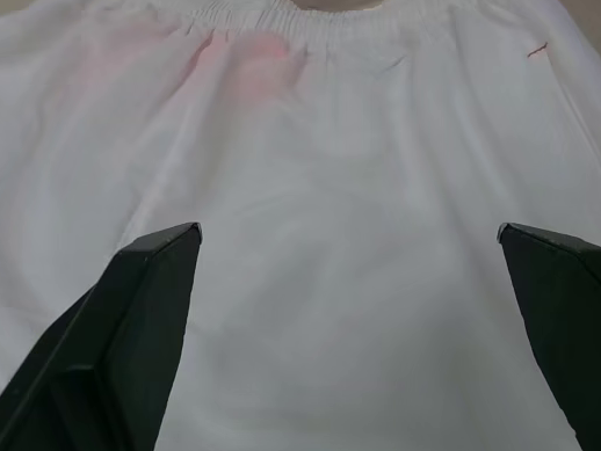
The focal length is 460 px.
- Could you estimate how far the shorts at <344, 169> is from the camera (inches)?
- 8.5in.
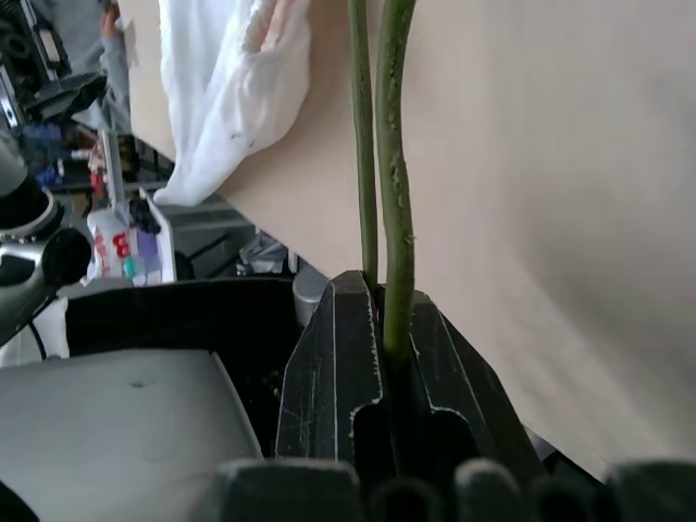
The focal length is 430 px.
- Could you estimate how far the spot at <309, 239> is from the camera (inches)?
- 9.5in.
